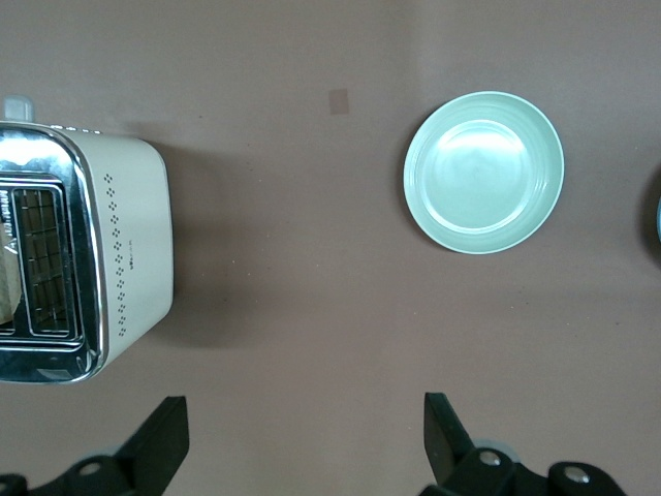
Q: how far are the fingertips from the toaster at (86, 229) (centimetres)?
=> 29.8
Q: how far are the fingertips from the mint-green plate at (485, 162) (centimetres)?
=> 43.6
